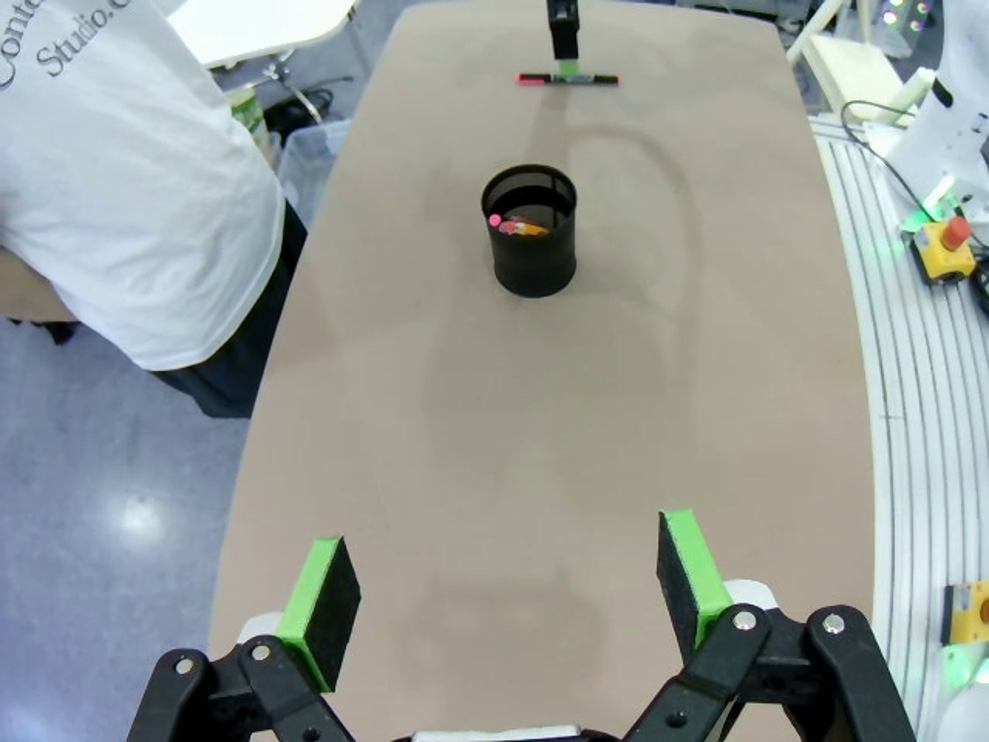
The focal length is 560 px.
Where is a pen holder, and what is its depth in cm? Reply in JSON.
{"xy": [530, 200], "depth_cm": 50.5}
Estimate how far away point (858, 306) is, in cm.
64.3
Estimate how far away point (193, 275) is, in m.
0.588
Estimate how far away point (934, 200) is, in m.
0.639
